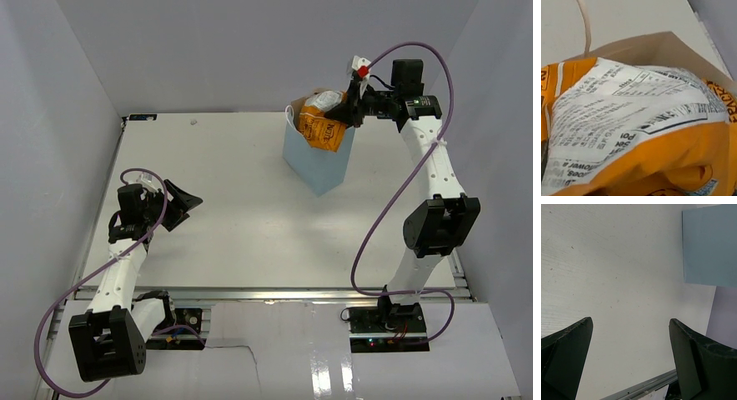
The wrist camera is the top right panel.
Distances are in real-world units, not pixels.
How far would I have to move to get from the point at (716, 62) to the point at (545, 64) in a straight line?
Going straight from the point at (716, 62) to the point at (545, 64) covers 28.0 centimeters.
What's the spatial distance between the point at (619, 9) and the point at (638, 19)?
distance from the point at (619, 9) to the point at (638, 19) is roughly 3.7 centimeters
Tell me which of the point at (591, 195) and the point at (619, 9) sits nearer to the lens.
Looking at the point at (591, 195) and the point at (619, 9), what sits nearer the lens is the point at (591, 195).
I need to know: is the point at (638, 19) over 30 centimeters from the camera? Reply YES or NO.
YES.
